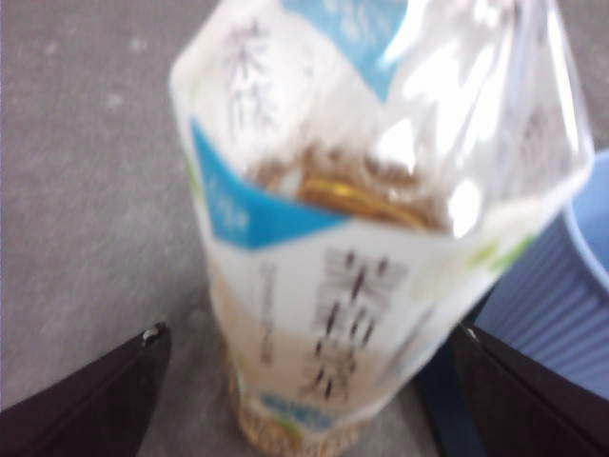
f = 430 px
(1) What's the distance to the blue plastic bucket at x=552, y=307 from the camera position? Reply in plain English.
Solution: The blue plastic bucket at x=552, y=307 sits about 14.7 cm away.
